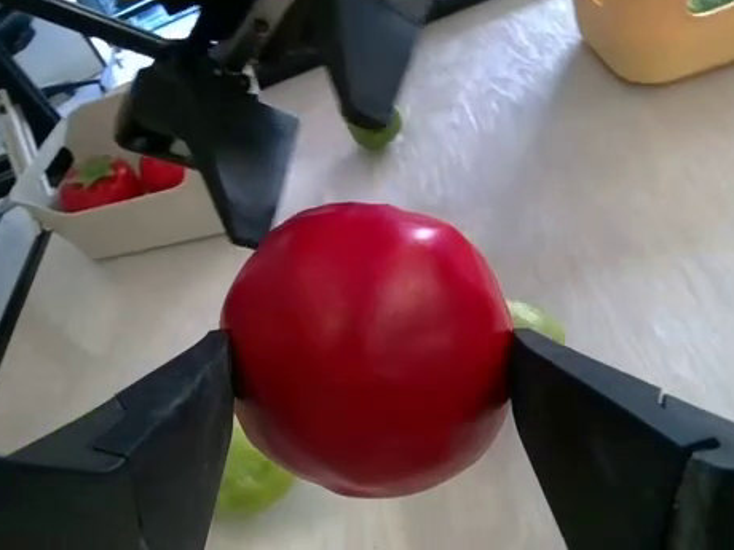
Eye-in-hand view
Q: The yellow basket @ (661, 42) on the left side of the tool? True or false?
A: false
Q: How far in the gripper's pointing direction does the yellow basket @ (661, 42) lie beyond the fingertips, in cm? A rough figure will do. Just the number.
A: 27
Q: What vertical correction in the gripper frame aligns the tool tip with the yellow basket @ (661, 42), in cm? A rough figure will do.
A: 7 up
